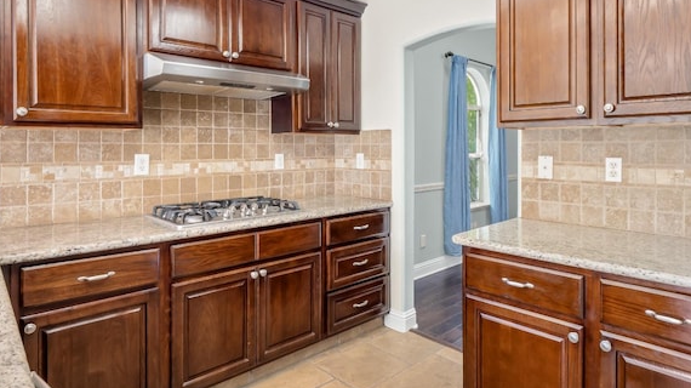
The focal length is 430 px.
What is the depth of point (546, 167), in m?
2.396
